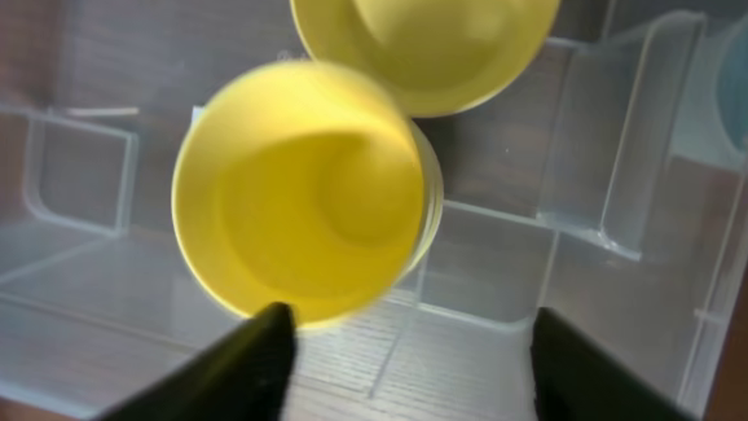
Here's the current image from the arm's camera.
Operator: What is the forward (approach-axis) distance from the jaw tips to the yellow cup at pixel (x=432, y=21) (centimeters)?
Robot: I'd say 16.0 centimeters.
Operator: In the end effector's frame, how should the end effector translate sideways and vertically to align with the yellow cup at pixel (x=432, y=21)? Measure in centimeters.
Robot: Move 1.2 centimeters right and 5.9 centimeters up.
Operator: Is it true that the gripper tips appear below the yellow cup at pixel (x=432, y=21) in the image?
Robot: Yes.
